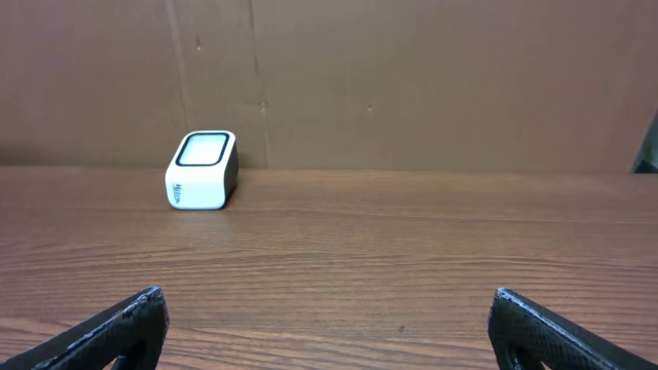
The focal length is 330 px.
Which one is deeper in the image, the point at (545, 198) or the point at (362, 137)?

The point at (362, 137).

